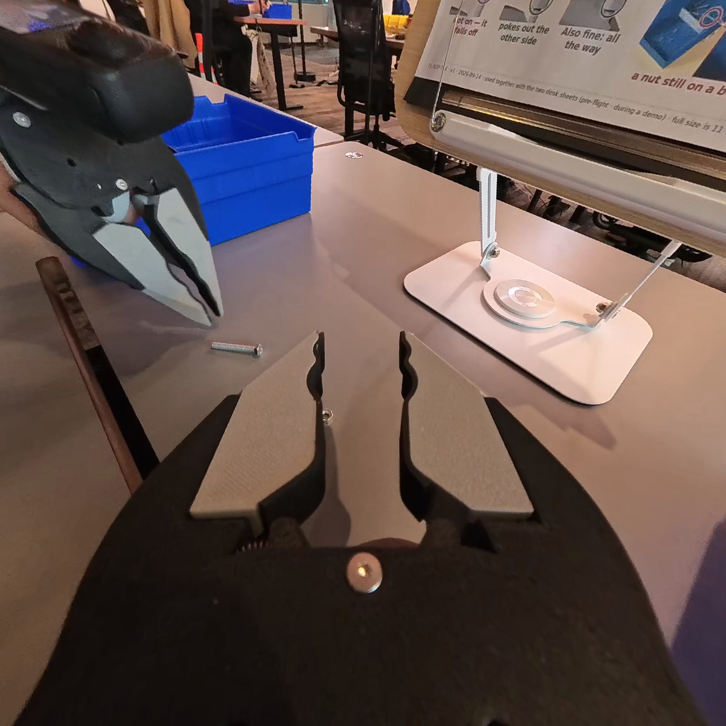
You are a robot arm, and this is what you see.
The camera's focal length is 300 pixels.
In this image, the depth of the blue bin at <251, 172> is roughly 0.350 m.
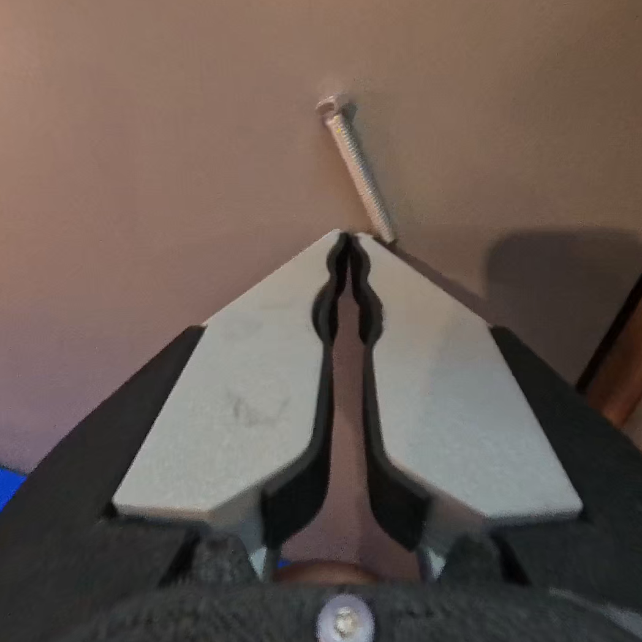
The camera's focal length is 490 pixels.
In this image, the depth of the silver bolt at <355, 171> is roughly 0.138 m.
